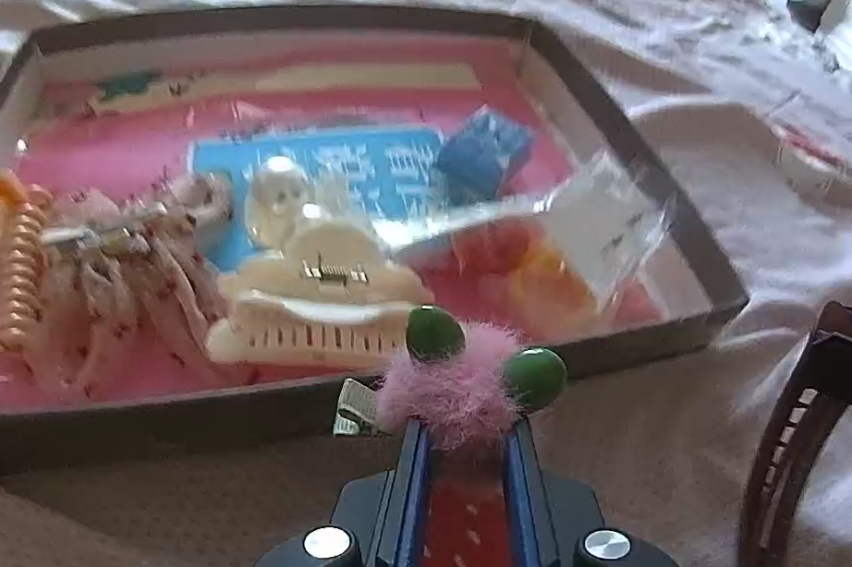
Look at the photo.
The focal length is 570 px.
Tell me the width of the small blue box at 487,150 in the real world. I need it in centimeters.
3.3cm.

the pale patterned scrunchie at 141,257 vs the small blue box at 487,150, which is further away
The small blue box.

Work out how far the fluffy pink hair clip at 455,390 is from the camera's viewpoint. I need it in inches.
4.6in.

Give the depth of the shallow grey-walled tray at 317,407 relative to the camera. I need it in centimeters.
14.7cm.

